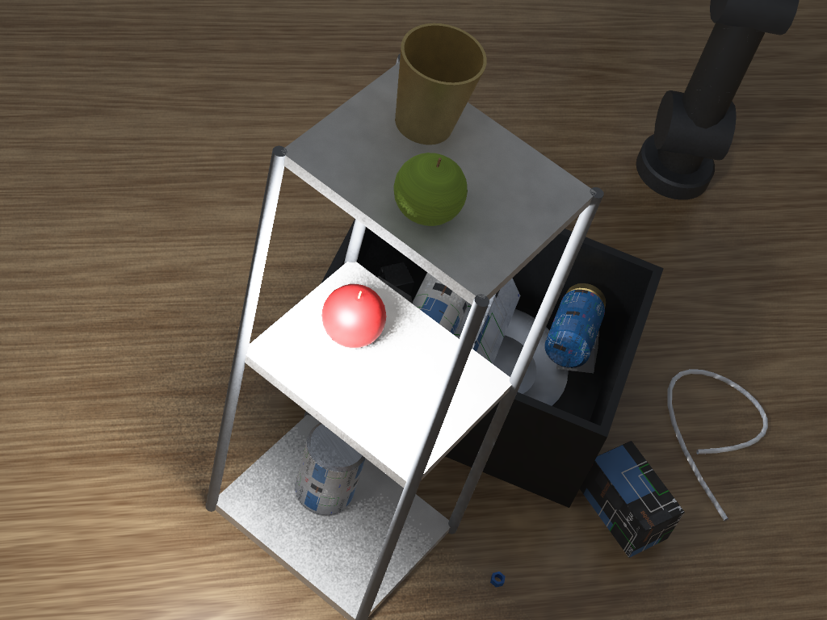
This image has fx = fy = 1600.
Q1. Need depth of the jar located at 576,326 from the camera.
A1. 2.07 m, roughly.

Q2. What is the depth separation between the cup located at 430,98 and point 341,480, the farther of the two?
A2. It's 0.46 m farther away.

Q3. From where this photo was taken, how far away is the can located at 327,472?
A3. It's roughly 1.90 m from the lens.

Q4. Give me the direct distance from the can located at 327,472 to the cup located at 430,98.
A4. My estimate is 0.60 m.

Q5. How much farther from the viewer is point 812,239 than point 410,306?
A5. Just about 0.67 m.

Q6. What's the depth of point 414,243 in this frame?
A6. About 1.43 m.

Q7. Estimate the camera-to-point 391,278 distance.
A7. It's roughly 2.20 m from the lens.

